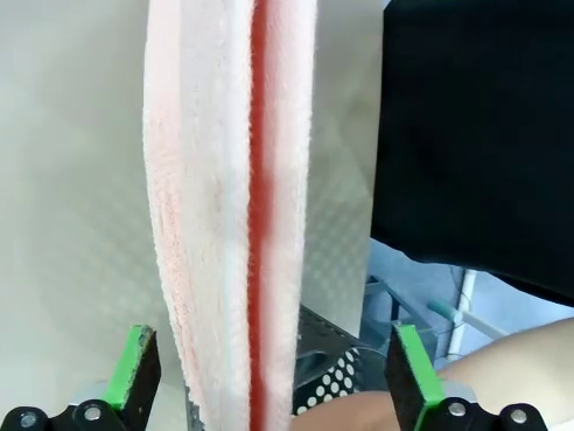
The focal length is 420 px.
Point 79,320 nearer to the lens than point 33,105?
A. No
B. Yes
A
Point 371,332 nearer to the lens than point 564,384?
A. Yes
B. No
B
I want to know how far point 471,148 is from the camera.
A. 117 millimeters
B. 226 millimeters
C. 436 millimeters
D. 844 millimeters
C
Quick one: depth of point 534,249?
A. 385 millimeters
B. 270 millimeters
A
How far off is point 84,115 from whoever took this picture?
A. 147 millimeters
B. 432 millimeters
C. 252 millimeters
B
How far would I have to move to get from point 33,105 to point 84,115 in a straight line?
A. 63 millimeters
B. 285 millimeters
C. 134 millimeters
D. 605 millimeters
A
